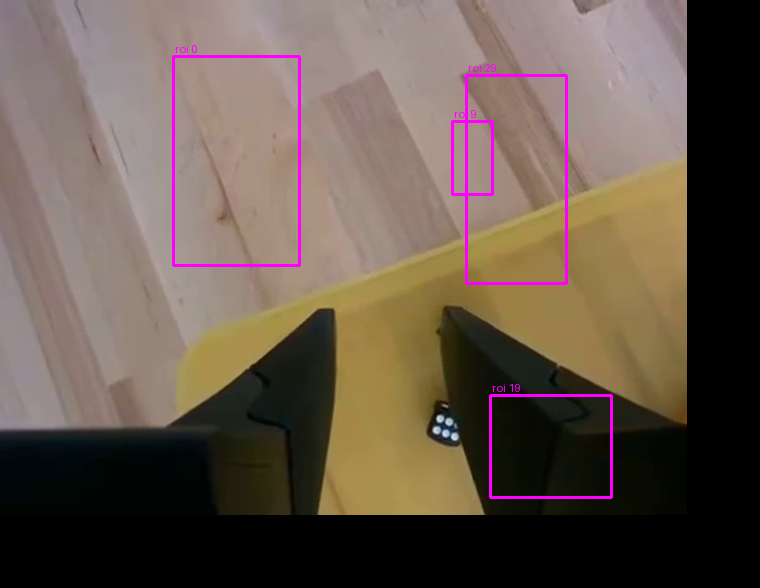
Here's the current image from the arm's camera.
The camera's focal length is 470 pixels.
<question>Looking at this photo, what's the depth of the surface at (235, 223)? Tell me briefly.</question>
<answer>218 mm or so.</answer>
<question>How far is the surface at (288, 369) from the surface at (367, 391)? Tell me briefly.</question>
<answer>135 mm or so.</answer>
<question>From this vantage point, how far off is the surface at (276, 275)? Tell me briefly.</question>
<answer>Depth: 213 mm.</answer>
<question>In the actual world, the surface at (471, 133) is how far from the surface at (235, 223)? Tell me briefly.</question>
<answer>Straight line: 114 mm.</answer>
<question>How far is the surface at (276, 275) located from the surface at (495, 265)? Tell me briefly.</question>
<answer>Best guess: 96 mm.</answer>
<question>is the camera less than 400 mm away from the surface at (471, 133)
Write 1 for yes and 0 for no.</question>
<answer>1</answer>
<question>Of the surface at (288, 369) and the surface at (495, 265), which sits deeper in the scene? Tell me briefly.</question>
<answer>I think the surface at (495, 265).</answer>
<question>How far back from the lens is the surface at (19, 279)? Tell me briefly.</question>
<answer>The surface at (19, 279) sits about 235 mm away.</answer>
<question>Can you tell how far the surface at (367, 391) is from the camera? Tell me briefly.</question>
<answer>That's 202 mm.</answer>
